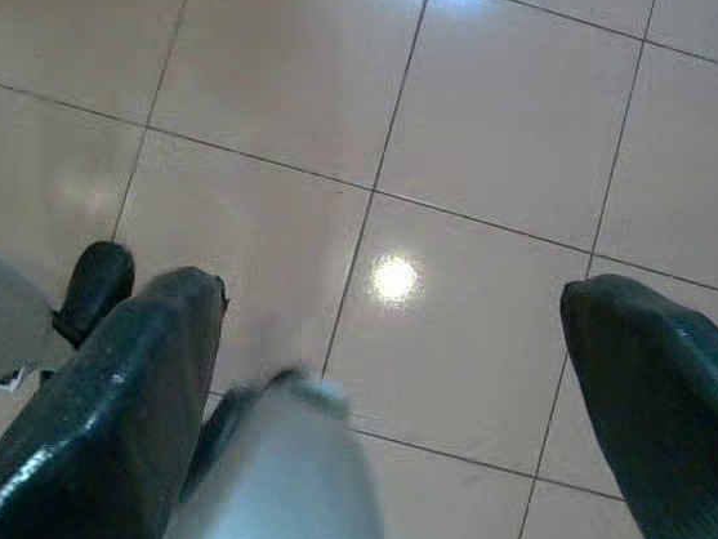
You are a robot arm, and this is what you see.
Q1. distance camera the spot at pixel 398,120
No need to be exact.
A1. 0.67 meters

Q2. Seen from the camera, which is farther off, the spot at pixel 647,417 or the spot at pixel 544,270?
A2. The spot at pixel 544,270

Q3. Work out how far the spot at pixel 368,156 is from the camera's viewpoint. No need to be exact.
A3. 0.67 meters

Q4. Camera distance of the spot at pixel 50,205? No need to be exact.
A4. 0.62 meters

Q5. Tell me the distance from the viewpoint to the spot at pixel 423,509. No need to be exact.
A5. 0.64 meters

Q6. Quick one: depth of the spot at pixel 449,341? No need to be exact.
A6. 0.66 meters

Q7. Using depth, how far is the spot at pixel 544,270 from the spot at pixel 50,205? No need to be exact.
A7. 0.62 meters

